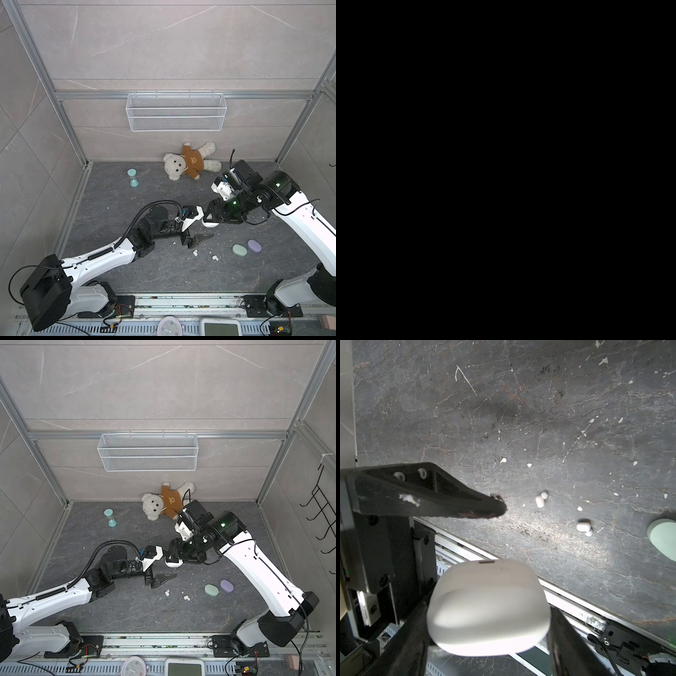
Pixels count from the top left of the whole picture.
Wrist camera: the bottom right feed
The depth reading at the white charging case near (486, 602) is 8.7 centimeters.
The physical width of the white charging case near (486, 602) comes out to 5.8 centimeters.
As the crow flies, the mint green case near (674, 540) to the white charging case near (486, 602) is 30.3 centimeters.
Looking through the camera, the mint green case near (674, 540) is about 25.4 centimeters away.
